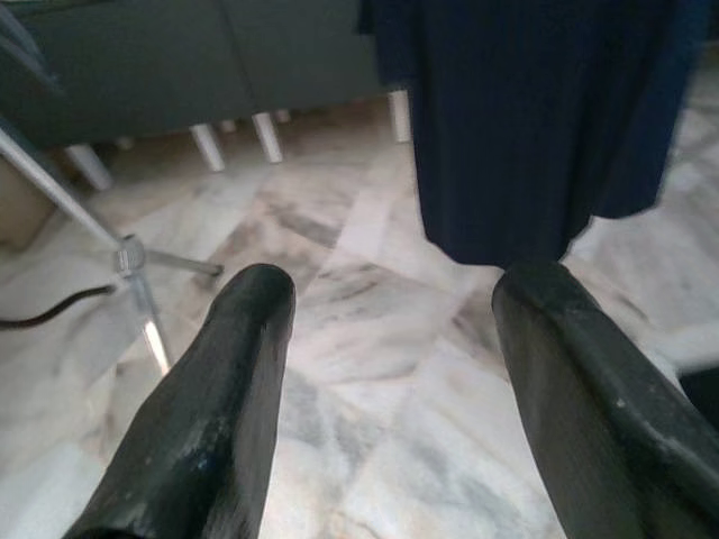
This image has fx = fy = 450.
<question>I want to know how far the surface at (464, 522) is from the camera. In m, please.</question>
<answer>Approx. 0.663 m.</answer>
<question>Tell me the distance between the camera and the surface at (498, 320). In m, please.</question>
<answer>Approx. 0.103 m.</answer>
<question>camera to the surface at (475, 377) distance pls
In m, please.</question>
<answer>Approx. 0.821 m.</answer>
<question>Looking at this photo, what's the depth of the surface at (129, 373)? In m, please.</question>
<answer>Approx. 0.940 m.</answer>
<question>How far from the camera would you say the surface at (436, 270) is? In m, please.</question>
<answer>Approx. 1.008 m.</answer>
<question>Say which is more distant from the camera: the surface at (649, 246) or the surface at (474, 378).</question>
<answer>The surface at (649, 246).</answer>
